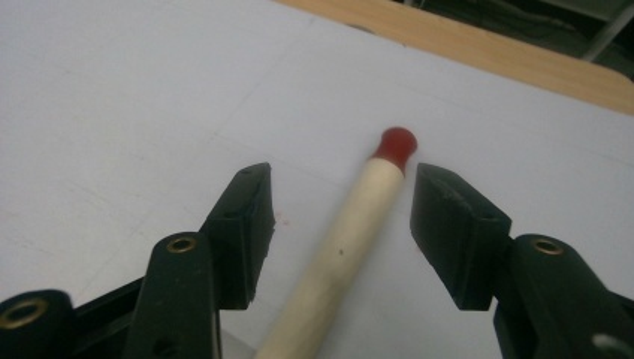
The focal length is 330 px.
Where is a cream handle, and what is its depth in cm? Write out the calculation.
Pixel: (352, 225)
Edges: (323, 239), (362, 261)
Size in the image = √((362 − 323)² + (261 − 239)²) = 45 px
Actual size ≈ 2.1 cm
Distance from the camera = focal length × actual size ÷ size in the image = 330 × 2.1 ÷ 45 = 15.4 cm
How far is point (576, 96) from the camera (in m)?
0.273
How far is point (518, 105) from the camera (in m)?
0.236
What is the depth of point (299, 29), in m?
0.267
